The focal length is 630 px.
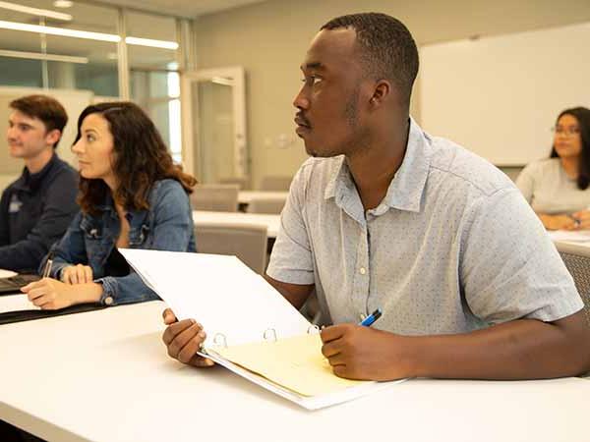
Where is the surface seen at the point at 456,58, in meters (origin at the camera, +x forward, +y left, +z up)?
(6.30, -1.62, 1.63)

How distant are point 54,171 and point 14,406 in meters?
2.05

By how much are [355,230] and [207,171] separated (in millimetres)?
7509

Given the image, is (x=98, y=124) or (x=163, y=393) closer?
(x=163, y=393)

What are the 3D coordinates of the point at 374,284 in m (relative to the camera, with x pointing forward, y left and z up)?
(1.26, -0.16, -0.13)

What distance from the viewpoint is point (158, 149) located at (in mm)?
2166

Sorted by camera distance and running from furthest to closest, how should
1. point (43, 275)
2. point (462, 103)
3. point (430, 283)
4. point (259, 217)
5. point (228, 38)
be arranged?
point (228, 38), point (462, 103), point (259, 217), point (43, 275), point (430, 283)

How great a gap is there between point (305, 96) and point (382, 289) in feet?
1.34

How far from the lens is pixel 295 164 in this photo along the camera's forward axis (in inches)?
303

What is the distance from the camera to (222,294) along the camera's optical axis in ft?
3.98

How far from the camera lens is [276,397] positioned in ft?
3.06

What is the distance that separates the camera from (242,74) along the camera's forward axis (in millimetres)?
7906

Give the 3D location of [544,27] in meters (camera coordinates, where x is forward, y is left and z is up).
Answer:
(5.77, -2.28, 1.78)

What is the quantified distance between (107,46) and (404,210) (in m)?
7.19

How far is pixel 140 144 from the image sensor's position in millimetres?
2143

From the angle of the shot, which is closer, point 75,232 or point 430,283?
point 430,283

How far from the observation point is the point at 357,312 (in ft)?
4.22

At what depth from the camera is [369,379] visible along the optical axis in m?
0.96

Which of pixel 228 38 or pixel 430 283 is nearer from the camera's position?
pixel 430 283

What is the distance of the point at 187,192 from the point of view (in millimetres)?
2141

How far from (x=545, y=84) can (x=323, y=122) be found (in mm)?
5210

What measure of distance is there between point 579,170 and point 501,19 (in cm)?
285

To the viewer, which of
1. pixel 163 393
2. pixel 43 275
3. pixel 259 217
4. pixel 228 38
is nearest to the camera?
pixel 163 393
